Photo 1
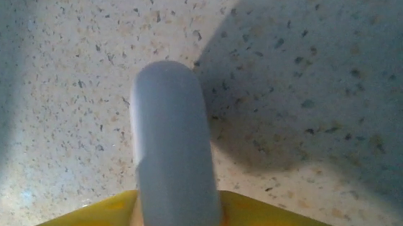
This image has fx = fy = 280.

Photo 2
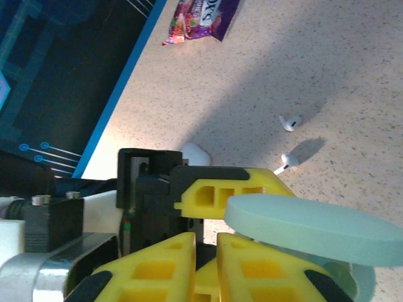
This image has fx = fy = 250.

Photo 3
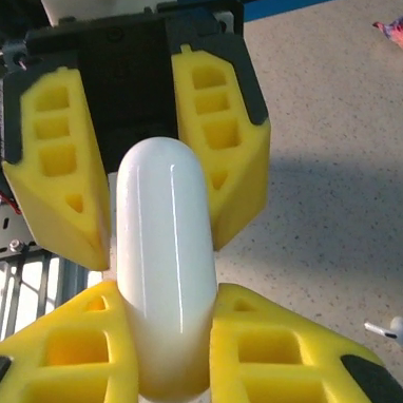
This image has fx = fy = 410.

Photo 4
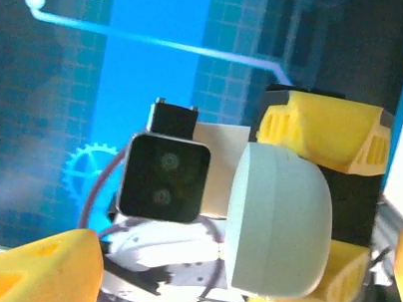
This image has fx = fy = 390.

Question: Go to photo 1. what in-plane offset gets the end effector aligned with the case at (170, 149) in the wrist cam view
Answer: It needs 0.3 cm left and 2.6 cm up.

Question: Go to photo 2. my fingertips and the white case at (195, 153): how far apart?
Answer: I estimate 29.5 cm.

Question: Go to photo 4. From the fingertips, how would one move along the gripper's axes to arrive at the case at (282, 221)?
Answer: Shift 0.9 cm right, 0.3 cm up and 0.7 cm forward.

